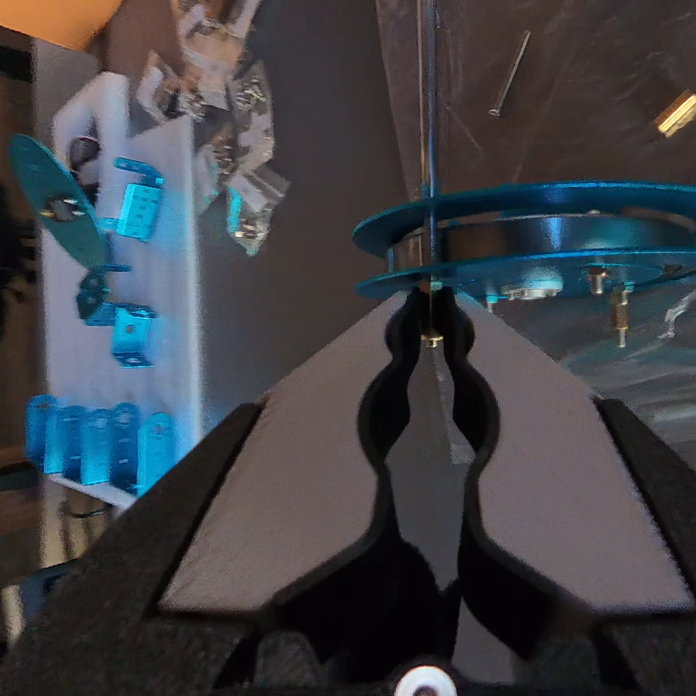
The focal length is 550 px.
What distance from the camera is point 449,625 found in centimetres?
27.4

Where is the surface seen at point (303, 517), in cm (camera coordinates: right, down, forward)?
(-0.5, 2.2, 7.6)

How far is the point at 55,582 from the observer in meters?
0.566

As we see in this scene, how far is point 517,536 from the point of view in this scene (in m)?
0.069

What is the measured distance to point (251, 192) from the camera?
1.188 feet

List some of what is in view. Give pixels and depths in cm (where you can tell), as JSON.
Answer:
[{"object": "blue two-disc assembly", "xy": [560, 234], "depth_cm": 12.2}, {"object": "shaft", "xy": [428, 42], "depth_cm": 14.2}, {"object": "small brass standoff", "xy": [430, 338]}, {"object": "long screw", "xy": [510, 74], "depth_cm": 23.6}, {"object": "clear plastic bag", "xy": [666, 7]}]

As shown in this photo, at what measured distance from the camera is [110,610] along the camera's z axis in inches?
2.69

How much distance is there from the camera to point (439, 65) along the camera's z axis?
26.6 cm

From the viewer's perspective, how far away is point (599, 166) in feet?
0.691

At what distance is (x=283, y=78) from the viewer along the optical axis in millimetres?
351
